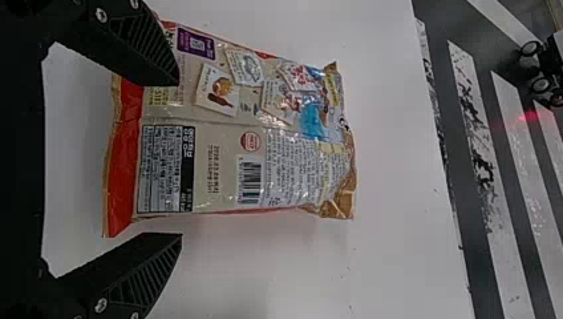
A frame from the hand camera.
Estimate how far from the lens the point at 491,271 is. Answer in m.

1.818 metres

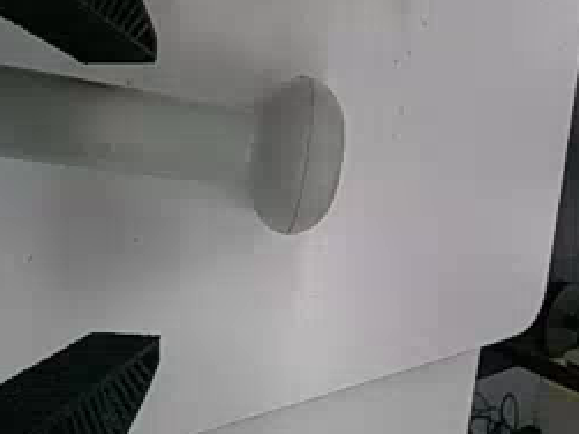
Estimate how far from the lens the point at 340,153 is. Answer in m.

0.194 metres

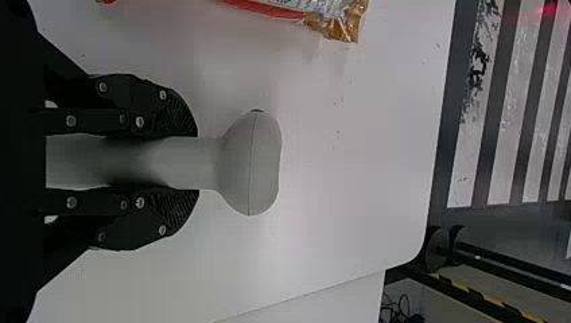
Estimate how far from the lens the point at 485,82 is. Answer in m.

2.229 metres

